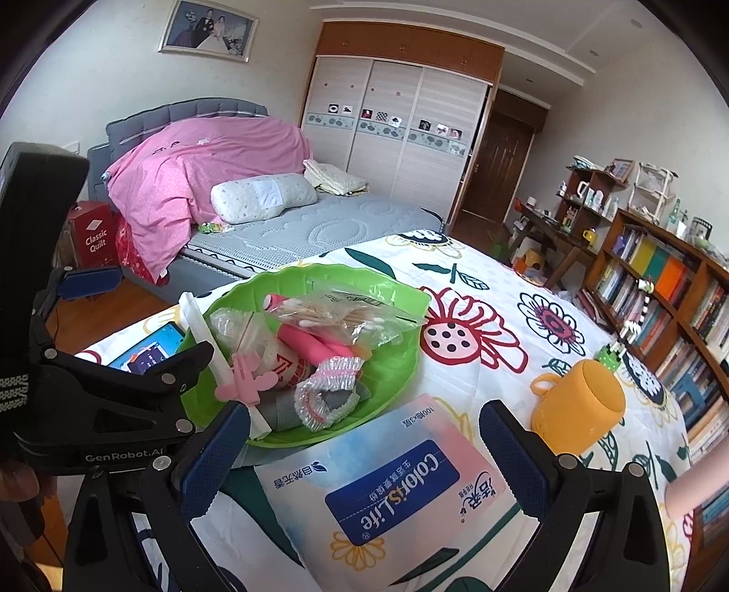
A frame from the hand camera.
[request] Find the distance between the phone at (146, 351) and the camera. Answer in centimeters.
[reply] About 20.3 cm from the camera.
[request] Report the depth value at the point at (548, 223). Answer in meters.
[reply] Looks like 1.517 m.
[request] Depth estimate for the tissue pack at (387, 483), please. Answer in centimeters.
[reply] About 12.8 cm from the camera.
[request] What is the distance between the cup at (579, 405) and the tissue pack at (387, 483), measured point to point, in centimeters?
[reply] Straight line: 16.6 cm.
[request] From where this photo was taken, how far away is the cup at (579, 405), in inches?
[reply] About 6.7 in from the camera.
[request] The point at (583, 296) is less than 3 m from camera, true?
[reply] yes
